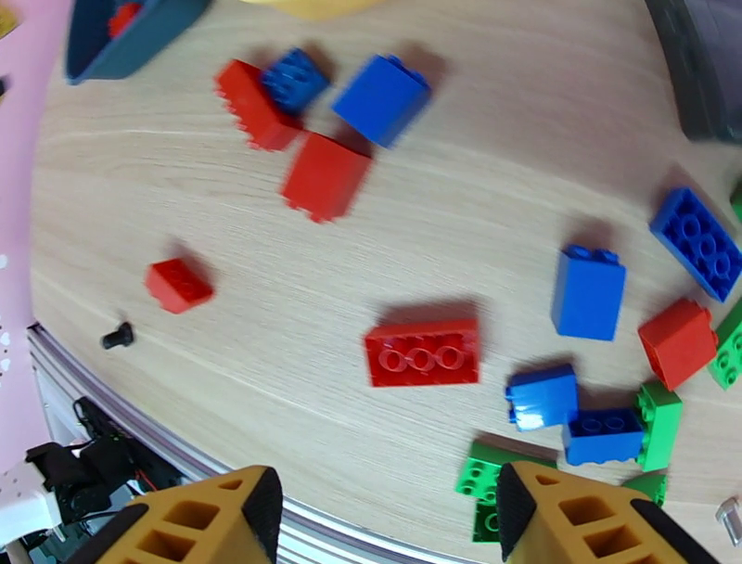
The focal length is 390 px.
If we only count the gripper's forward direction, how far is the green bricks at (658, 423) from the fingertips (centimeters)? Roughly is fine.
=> Around 6 cm to go.
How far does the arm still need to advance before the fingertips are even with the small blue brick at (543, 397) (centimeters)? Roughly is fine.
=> It's 9 cm.
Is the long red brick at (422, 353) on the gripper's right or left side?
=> Going by the photo, right.
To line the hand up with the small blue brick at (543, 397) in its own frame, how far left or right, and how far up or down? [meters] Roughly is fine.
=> Aligning the claw with the small blue brick at (543, 397) in the gripper's frame takes 0.09 m to the right and 0.06 m down.
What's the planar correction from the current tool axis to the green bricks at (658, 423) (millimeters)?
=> To line the gripper up with the green bricks at (658, 423) in its own frame, it should move 155 mm to the right and 59 mm down.
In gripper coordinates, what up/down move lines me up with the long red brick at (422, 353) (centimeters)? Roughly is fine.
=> The TCP, moving up or down in the end effector's frame to center on the long red brick at (422, 353), needs to go 4 cm down.
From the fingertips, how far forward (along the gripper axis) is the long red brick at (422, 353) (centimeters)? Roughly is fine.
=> About 12 cm along the axis.
